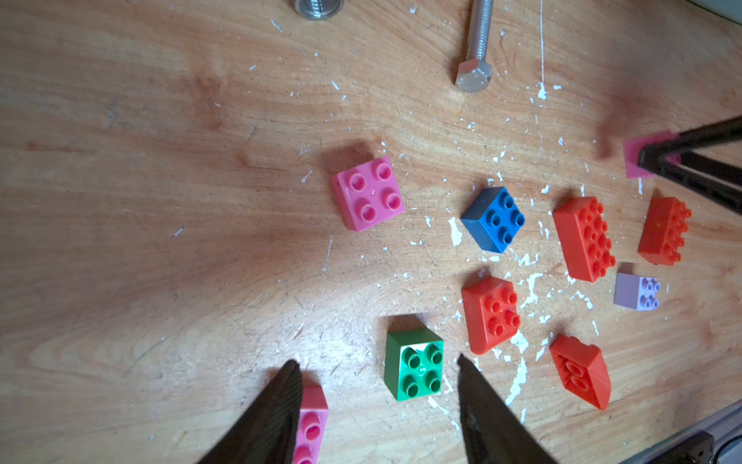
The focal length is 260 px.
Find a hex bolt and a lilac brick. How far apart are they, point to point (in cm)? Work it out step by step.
Hex bolt: at (476, 53), depth ≈ 17.3 cm
Lilac brick: at (636, 290), depth ≈ 25.9 cm
Difference in the image plane ≈ 25.7 cm
Depth difference = 25.9 - 17.3 = 8.6 cm
Straight-line distance = sqrt(difference in the image plane^2 + depth difference^2) = sqrt(25.7^2 + 8.6^2) = 27.1 cm
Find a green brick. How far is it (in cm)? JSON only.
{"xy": [414, 364], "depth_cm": 15.5}
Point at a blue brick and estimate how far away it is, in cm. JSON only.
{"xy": [493, 219], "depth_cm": 17.9}
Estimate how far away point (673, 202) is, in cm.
27.8
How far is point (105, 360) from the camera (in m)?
0.12
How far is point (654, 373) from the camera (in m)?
0.32
